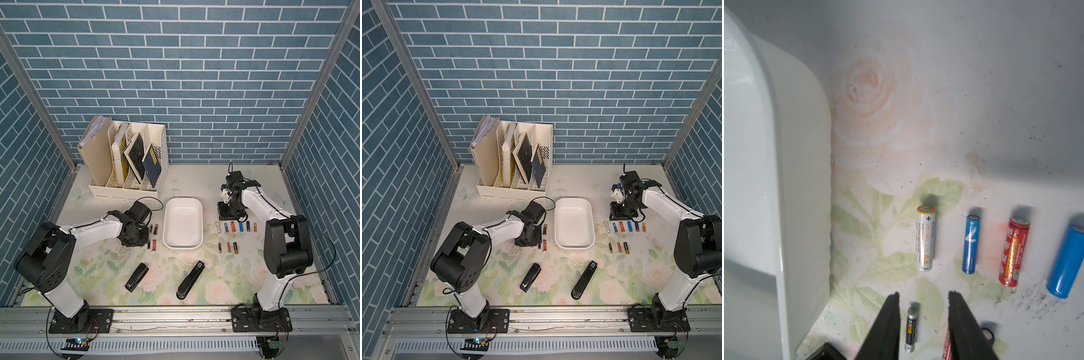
1. How far must you still advance to be level with the small silver battery at x=911, y=329? A rough figure will do.
approx. 5 centimetres
2. Where do I need to move, side to side and up and down, to be pointing at the small silver battery at x=911, y=329? A rough figure will do.
left by 1 centimetre / down by 11 centimetres
